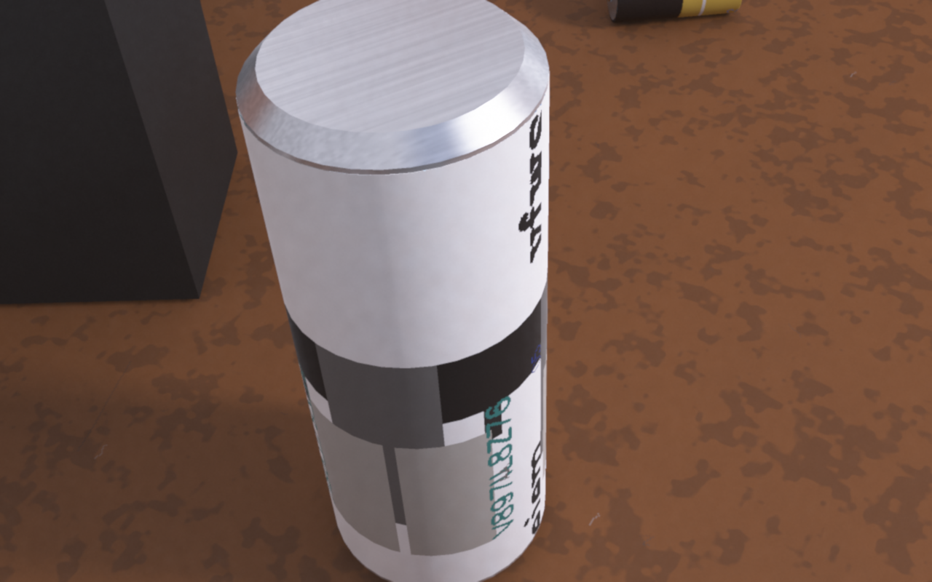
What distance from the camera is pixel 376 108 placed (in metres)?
0.17

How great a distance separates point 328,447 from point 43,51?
0.413 ft

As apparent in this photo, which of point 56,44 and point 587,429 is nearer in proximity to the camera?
point 56,44

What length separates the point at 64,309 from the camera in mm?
329

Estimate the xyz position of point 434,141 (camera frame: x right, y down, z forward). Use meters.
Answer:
(-0.005, -0.023, 0.162)

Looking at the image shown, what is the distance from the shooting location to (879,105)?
1.259 ft

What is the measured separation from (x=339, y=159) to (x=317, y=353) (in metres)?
0.05

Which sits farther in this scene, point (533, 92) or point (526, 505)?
point (526, 505)

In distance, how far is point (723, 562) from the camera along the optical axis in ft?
0.84

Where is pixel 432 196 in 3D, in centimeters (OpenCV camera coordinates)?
(-0.5, -1.5, 16.6)

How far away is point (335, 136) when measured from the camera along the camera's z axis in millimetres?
162

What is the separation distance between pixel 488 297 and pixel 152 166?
0.463 ft

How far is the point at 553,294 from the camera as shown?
1.062 ft

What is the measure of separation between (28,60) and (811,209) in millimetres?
238

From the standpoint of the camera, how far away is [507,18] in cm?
18.3

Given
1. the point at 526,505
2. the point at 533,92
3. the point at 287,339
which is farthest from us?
the point at 287,339

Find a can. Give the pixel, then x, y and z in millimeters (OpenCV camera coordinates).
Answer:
[413,268], at (-9, -4, 176)

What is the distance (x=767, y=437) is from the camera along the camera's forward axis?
282mm
